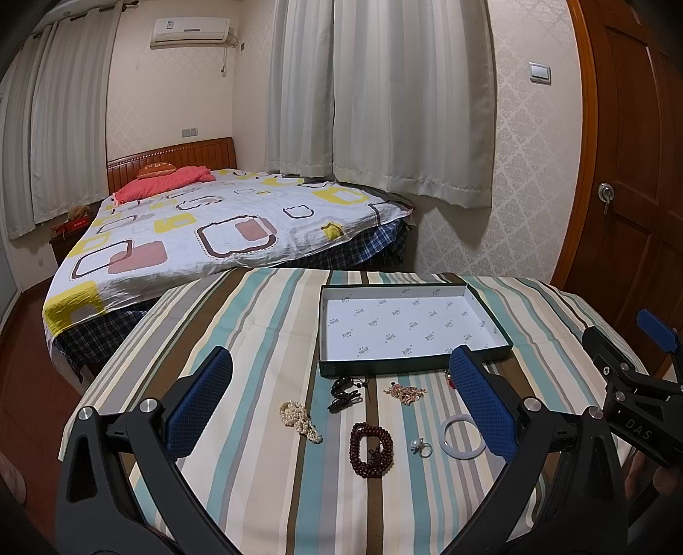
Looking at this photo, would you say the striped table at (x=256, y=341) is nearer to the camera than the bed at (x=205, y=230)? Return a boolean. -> true
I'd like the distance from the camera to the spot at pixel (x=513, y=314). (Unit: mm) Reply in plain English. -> The distance from the camera to the spot at pixel (x=513, y=314) is 500 mm.
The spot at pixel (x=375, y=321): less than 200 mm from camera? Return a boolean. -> false
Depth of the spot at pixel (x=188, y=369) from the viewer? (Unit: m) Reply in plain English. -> From where the picture was taken, the spot at pixel (x=188, y=369) is about 0.356 m away.
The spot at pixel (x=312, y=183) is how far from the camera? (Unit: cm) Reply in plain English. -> Along the camera's viewing axis, the spot at pixel (x=312, y=183) is 150.2 cm out.
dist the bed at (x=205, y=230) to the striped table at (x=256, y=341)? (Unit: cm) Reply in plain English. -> The 3D distance between the bed at (x=205, y=230) and the striped table at (x=256, y=341) comes to 55.0 cm.
